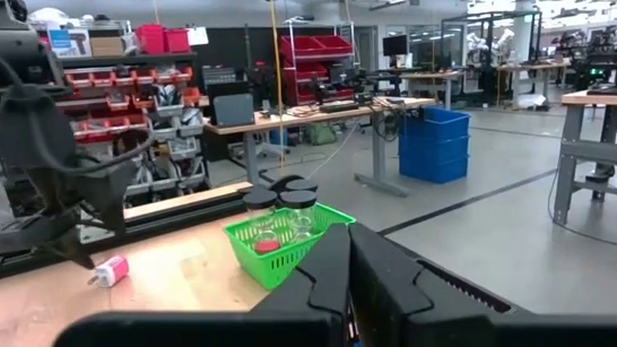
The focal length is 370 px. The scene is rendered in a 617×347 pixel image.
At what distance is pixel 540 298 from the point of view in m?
1.653

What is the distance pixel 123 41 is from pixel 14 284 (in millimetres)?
1872

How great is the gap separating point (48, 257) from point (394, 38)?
5115mm

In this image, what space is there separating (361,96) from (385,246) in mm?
3000

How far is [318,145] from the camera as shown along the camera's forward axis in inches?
192.20

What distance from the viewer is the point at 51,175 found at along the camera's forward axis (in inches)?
15.79

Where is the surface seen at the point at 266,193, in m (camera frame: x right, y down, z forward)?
(-0.059, 0.028, 0.511)

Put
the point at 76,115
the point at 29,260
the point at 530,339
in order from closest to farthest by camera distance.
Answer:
the point at 530,339 → the point at 29,260 → the point at 76,115

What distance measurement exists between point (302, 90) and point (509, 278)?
2.866m

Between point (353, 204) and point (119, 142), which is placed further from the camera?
point (353, 204)

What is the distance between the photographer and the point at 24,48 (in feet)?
1.236

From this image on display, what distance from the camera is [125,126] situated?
204.7 cm

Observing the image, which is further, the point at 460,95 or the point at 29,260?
the point at 460,95

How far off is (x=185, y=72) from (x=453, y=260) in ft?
6.083

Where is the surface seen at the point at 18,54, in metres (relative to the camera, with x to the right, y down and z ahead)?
(-0.297, -0.122, 0.373)

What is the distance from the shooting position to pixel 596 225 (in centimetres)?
226.6

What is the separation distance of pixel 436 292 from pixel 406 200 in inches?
116.16

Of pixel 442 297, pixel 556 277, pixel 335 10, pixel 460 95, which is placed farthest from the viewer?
pixel 460 95

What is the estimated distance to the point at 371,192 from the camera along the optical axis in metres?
3.135

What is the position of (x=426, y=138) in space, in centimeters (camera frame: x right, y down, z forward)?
(101.3, -30.1, 314.0)

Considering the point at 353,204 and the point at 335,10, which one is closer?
the point at 353,204

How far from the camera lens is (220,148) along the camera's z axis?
13.171ft

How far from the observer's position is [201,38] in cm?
429.9
